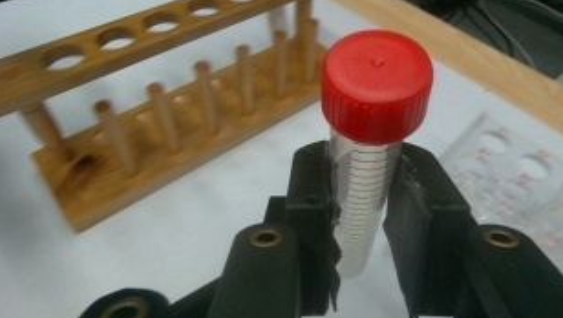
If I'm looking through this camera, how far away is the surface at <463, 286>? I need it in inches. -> 2.9
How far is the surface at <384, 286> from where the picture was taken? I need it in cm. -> 23.4
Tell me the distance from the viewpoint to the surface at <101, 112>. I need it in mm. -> 222
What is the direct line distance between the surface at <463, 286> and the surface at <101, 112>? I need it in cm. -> 20.3
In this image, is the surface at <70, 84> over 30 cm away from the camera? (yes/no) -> No.
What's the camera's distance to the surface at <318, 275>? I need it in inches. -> 3.0
